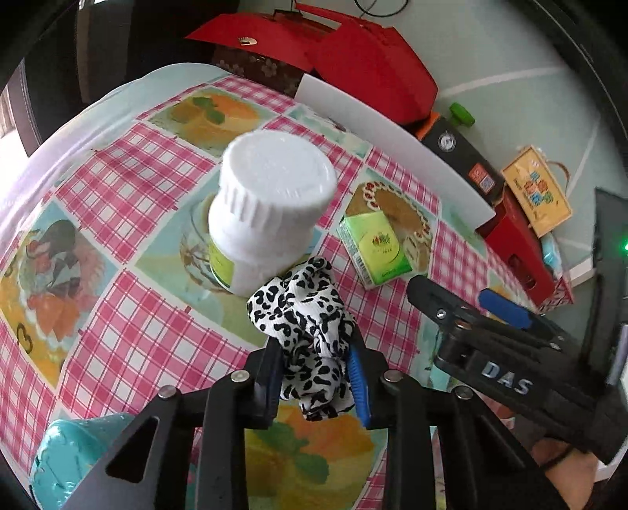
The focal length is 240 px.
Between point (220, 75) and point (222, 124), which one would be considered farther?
point (220, 75)

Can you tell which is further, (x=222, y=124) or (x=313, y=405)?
(x=222, y=124)

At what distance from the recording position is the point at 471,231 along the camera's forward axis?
0.31 meters

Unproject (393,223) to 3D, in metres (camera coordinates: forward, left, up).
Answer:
(0.248, -0.088, 0.050)

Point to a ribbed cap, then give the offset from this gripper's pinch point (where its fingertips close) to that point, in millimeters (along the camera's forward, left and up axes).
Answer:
(267, 212), offset (-48, 16, 55)

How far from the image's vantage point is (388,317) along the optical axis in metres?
0.20

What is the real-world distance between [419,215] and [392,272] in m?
0.12

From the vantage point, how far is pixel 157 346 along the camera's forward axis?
0.13 metres

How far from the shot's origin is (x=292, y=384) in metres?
0.10

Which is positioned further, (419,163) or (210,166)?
(419,163)

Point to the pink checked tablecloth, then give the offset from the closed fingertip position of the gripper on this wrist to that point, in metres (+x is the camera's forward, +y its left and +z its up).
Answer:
(157, 334), offset (-0.001, 0.101, -0.007)

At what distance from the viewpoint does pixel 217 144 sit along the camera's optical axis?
0.659 ft

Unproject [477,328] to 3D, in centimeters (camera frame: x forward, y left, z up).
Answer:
(8.3, -7.0, -2.5)

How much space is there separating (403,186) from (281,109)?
0.607ft

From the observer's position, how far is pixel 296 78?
0.39m

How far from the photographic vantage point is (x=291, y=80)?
39.3cm

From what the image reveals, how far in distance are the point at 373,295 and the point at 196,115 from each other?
26.7cm

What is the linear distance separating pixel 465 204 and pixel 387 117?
0.635 ft

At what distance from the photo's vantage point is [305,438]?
135mm
